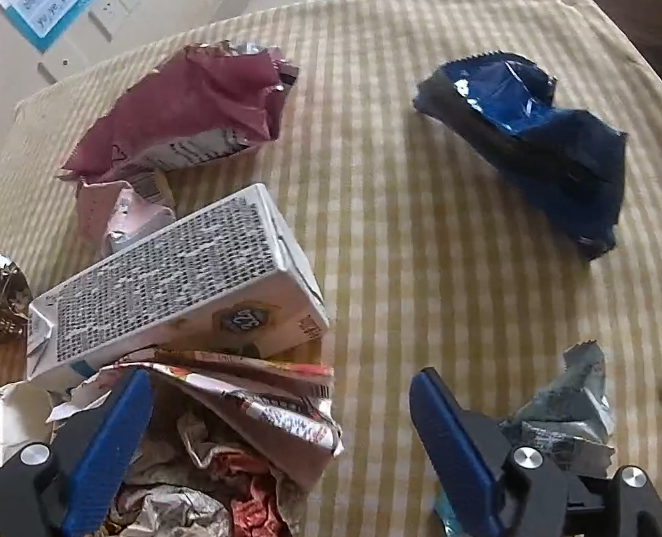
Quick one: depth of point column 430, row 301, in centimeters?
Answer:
Seen from the camera, point column 430, row 301 lies at a depth of 15.7 centimeters.
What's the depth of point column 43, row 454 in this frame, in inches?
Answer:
The distance from the camera to point column 43, row 454 is 2.4 inches.
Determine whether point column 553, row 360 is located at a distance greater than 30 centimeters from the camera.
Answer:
no
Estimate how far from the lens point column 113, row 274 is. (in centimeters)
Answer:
The range from the camera to point column 113, row 274 is 13.1 centimeters.
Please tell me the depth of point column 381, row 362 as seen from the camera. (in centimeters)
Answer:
The range from the camera to point column 381, row 362 is 15.2 centimeters.
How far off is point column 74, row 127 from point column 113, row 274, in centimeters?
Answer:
The estimated distance from point column 74, row 127 to point column 113, row 274 is 22.7 centimeters.
